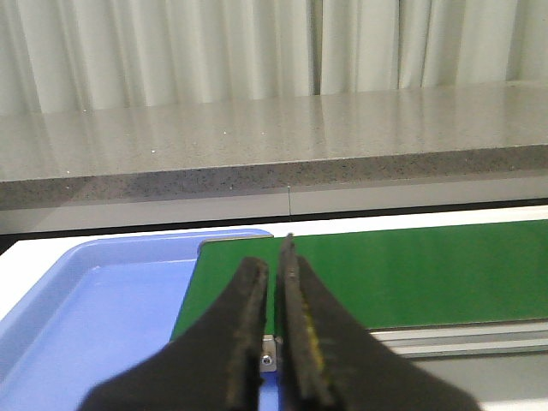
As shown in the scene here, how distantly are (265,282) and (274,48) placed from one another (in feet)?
3.537

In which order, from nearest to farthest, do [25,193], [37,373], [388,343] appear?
[388,343]
[37,373]
[25,193]

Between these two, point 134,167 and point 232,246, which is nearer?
point 232,246

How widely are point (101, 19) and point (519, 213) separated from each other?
3.311 ft

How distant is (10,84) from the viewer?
109.9 centimetres

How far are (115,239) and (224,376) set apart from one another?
1.703 feet

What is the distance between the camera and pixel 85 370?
14.69 inches

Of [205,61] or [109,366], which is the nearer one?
[109,366]

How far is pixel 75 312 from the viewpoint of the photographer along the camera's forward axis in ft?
1.481

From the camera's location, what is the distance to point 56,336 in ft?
1.373

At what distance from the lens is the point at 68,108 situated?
44.65 inches

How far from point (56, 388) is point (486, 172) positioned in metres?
0.581

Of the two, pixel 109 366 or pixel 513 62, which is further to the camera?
pixel 513 62

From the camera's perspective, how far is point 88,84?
1105 mm

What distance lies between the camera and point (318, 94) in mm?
1151

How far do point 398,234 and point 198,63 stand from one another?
84.2cm

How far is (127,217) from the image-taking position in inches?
24.81

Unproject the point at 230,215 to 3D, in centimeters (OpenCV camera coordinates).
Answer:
(-6.6, 4.4, 63.3)

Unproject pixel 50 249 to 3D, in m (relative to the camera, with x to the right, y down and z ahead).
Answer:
(-0.314, 0.088, 0.591)

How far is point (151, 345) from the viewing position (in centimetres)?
39.6

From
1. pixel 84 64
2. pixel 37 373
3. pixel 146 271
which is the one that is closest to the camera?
pixel 37 373

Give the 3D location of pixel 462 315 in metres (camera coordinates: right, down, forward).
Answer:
(0.136, 0.093, 0.305)

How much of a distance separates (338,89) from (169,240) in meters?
0.763
